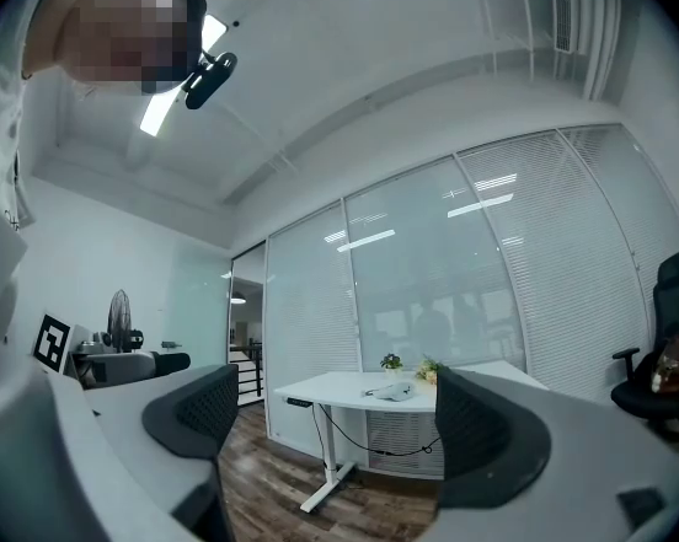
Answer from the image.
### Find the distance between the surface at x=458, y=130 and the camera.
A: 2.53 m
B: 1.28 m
B

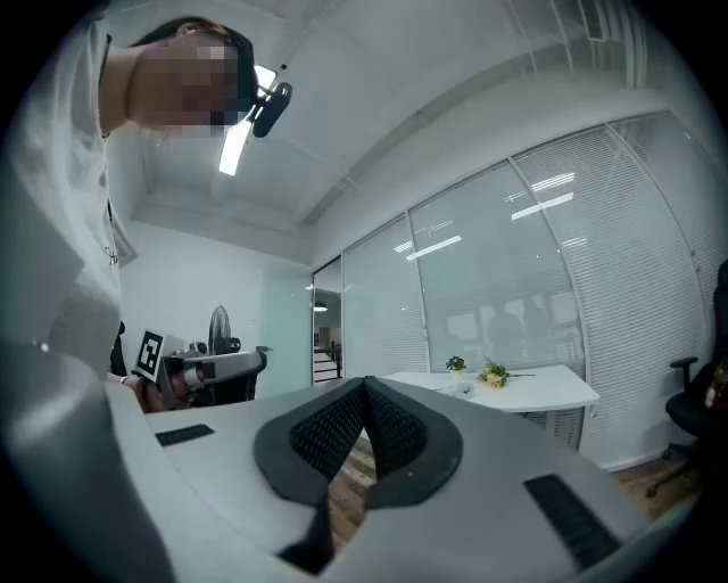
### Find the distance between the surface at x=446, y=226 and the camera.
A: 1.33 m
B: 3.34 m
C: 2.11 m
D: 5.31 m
A

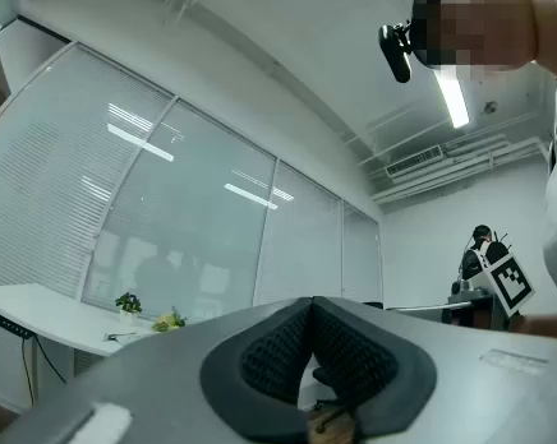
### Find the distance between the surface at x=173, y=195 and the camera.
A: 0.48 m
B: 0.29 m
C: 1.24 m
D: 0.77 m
C

